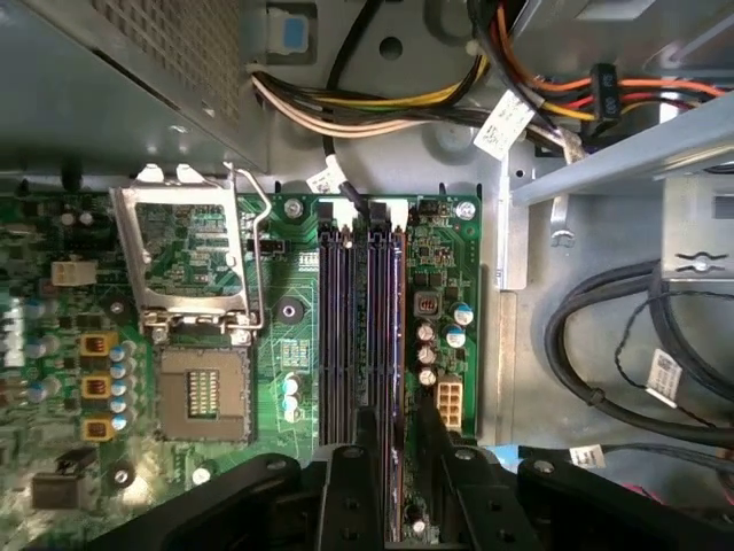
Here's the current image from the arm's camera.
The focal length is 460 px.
Prompt: Where along the depth axis is the open CPU socket at (203, 396), counting from the camera? Tell me briefly.
Response: Its depth is about 195 millimetres.

Prompt: Say the depth of the ram at (388, 334). Tell me briefly.
Response: About 180 millimetres from the camera.

Prompt: Compute the norm of the vector from the ram at (388, 334) to the open CPU socket at (203, 396). Tell me briefly.
Response: About 86 millimetres apart.

Prompt: I'd like to know the distance between point (436, 428) and point (673, 229). Tell me briefly.
Response: ~101 millimetres

